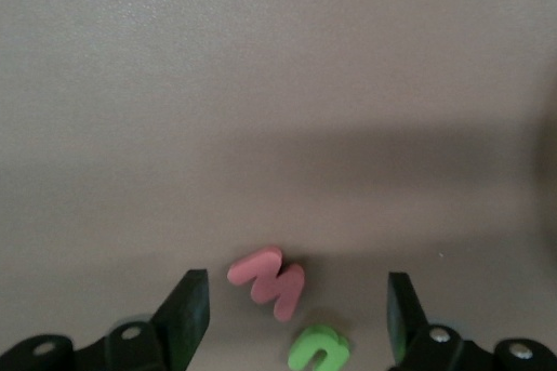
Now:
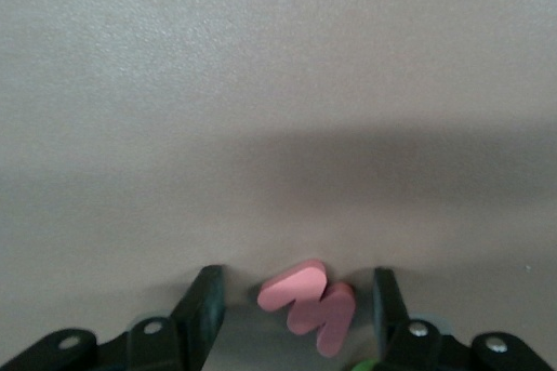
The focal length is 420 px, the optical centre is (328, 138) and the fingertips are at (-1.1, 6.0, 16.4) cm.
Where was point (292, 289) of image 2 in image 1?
[254, 268]
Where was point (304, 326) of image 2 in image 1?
[264, 297]
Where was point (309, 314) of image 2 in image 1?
[268, 287]
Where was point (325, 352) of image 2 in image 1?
[280, 317]
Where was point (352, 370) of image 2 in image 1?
[302, 332]
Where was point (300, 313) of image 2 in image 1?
[260, 286]
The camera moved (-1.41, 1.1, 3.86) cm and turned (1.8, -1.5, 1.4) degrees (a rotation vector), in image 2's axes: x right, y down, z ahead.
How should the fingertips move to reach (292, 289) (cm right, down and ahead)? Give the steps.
Match in image 1: (254, 268)
Lens distortion: small
With the camera's turn undone = (254, 268) rotated by (-1.8, 1.5, -1.4) degrees = (268, 284)
Parallax in x = 268 − 292 = -24 px
Pixels from centre = 268 − 328 = -60 px
Depth = (focal length × move right − pixels from centre × move ahead) ÷ parallax = (420 × (-1.41) − (-60) × 3.86) ÷ (-24) = (-592.2 − (-231.6)) ÷ (-24) = -360.6 ÷ (-24) = 15.0 cm
Right of the camera = (x − centre x) × depth ÷ focal length = (292 − 328) × 15.0 ÷ 420 = -1.3 cm
Down from the camera = (y − centre y) × depth ÷ focal length = (289 − 138) × 15.0 ÷ 420 = 5.4 cm
Offset = (right, down, depth) − fingertips = (-1.3, 5.4, 15.0) − (-1.1, 6.0, 16.4) = (-0.2, -0.6, -1.4) cm
Between the fingers? yes
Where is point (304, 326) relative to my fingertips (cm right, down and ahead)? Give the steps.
Match in image 1: (264, 297)
Lens distortion: small
With the camera's turn undone = (264, 297) rotated by (-1.8, 1.5, -1.4) degrees = (279, 313)
Parallax in x = 279 − 304 = -25 px
Pixels from centre = 279 − 328 = -49 px
Depth = (focal length × move right − pixels from centre × move ahead) ÷ parallax = (420 × (-1.41) − (-49) × 3.86) ÷ (-25) = (-592.2 − (-189.14)) ÷ (-25) = -403.06 ÷ (-25) = 16.1 cm
Right of the camera = (x − centre x) × depth ÷ focal length = (304 − 328) × 16.1 ÷ 420 = -0.9 cm
Down from the camera = (y − centre y) × depth ÷ focal length = (326 − 138) × 16.1 ÷ 420 = 7.2 cm
Offset = (right, down, depth) − fingertips = (-0.9, 7.2, 16.1) − (-1.1, 6.0, 16.4) = (0.2, 1.2, -0.3) cm
Between the fingers? maybe
